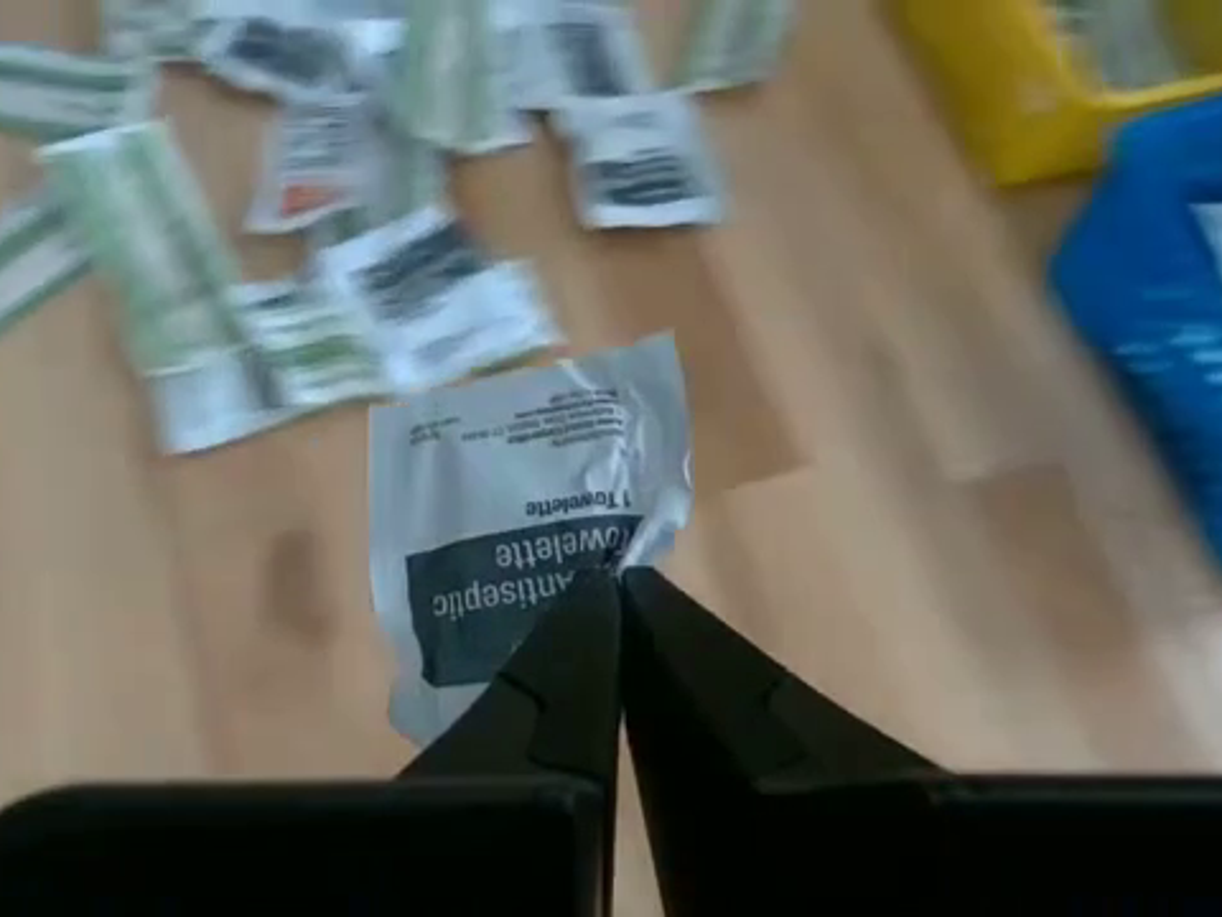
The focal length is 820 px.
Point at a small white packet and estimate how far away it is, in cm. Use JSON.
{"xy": [647, 182], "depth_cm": 27.6}
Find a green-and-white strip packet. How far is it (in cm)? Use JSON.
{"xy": [19, 263], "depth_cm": 24.4}
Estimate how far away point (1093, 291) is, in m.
0.261
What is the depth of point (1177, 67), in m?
0.299
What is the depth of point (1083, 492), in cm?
25.5
